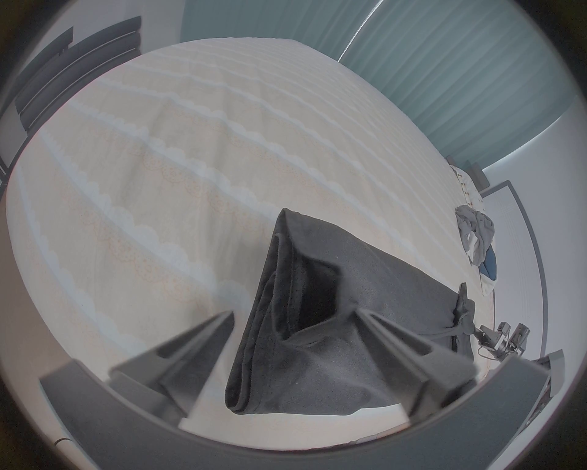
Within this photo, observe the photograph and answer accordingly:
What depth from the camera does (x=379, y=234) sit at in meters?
0.20

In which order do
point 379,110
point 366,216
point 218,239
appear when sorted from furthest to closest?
point 379,110 > point 366,216 > point 218,239

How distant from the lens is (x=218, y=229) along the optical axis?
123 millimetres

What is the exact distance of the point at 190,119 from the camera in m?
0.14

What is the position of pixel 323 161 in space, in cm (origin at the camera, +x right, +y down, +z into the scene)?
(4.2, -9.9, 19.8)

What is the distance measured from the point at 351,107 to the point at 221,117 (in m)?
0.34

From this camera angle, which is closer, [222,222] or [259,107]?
[222,222]

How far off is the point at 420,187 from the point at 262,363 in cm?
46.8

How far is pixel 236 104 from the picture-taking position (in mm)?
175

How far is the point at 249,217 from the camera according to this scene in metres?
0.14

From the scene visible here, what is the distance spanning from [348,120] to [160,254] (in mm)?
384

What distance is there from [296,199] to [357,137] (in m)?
0.22

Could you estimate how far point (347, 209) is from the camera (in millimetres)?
186

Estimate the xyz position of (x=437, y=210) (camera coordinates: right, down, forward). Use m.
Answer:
(0.395, -0.067, 0.334)

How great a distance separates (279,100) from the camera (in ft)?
0.70

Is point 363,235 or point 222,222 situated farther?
point 363,235

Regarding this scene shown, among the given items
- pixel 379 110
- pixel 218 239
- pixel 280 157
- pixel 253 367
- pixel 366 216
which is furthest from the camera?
pixel 379 110

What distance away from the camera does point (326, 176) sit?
19.0 centimetres

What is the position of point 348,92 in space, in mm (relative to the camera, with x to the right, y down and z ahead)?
(175, -445, 374)

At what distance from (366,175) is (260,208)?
183 mm

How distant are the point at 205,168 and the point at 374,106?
64.2 centimetres

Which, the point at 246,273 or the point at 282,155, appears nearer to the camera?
the point at 246,273

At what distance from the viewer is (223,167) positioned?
141 mm
